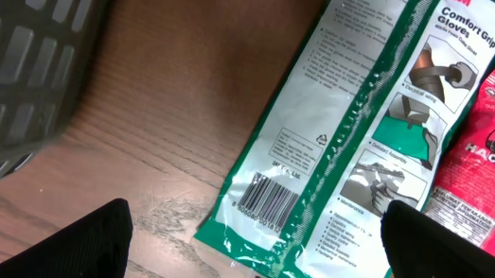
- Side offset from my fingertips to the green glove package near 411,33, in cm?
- 11.5 centimetres to the right or so.
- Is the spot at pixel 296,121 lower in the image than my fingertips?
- No.
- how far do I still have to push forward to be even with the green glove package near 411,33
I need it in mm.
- 152 millimetres along the approach axis.
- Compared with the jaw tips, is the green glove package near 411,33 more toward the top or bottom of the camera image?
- The green glove package near 411,33 is closer to the top edge than the jaw tips.
